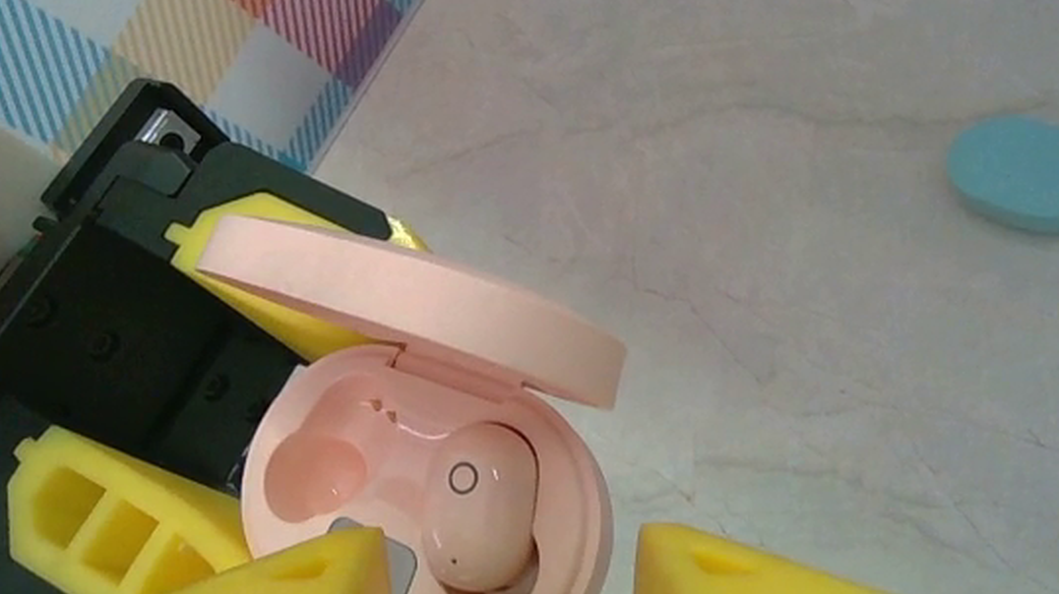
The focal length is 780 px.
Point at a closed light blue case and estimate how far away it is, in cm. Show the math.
Position in the image: (1028, 174)
Edges: (1012, 226), (1042, 121)
Apparent size = sqrt((1042 - 1012)^2 + (226 - 121)^2) = 109 px
True size ≈ 4.6 cm
Distance = focal length * true size / apparent size = 780 * 4.6 / 109 = 32.9 cm
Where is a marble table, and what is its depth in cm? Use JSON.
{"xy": [821, 36], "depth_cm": 42.5}
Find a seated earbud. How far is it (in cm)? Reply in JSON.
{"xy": [479, 520], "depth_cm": 9.9}
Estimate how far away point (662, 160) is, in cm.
45.8
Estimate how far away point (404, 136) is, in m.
0.607
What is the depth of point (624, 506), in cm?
39.5
